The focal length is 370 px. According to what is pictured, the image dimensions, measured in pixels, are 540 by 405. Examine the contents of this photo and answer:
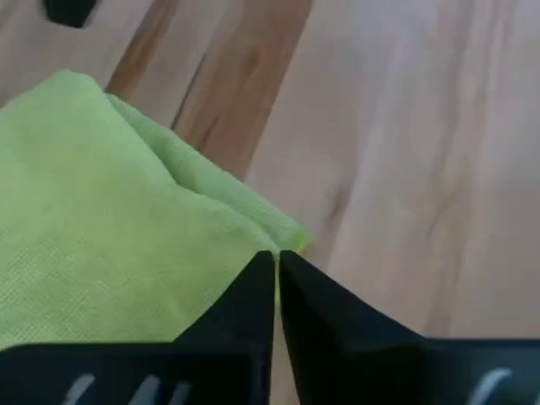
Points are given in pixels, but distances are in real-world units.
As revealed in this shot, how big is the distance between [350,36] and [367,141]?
2.18 inches

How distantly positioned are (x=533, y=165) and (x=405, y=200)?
49mm

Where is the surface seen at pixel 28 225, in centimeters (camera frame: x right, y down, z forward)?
(-9.2, 0.9, 13.2)

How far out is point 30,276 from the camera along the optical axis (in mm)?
127

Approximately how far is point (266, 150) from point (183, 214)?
4.8 cm

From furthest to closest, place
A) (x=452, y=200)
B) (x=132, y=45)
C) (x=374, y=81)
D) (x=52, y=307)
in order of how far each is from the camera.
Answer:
1. (x=132, y=45)
2. (x=374, y=81)
3. (x=452, y=200)
4. (x=52, y=307)

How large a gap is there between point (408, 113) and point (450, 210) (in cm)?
4.5

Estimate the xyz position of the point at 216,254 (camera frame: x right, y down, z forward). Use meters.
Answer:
(-0.019, 0.019, 0.129)

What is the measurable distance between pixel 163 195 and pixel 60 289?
0.166ft

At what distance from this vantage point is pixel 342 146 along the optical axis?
15.7 cm

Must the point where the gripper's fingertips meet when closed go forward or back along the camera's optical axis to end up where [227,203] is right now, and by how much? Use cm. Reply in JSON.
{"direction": "forward", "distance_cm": 2.8}

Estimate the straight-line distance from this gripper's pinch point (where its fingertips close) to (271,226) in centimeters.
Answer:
2.7

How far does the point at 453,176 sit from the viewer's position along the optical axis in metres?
0.15

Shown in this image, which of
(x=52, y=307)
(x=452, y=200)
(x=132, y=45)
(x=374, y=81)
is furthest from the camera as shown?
(x=132, y=45)

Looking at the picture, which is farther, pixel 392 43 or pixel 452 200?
pixel 392 43

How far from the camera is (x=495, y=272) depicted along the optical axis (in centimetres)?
13.5

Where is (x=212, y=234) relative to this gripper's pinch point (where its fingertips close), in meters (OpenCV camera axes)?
(-0.023, -0.007, 0.022)

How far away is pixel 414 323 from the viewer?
0.13 metres

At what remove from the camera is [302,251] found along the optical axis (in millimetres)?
144

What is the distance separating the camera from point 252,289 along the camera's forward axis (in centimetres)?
7.8

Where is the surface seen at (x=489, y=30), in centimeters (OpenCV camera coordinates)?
(9.6, -7.5, 16.8)

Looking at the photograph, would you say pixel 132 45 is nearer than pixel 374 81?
No

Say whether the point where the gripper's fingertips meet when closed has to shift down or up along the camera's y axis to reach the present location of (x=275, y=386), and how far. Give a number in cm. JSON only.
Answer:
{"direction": "down", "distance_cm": 4.6}

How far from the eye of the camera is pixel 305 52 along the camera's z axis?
17.5 cm

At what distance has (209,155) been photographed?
0.532 feet

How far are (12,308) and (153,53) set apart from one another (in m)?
0.14

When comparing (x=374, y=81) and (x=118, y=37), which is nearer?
(x=374, y=81)
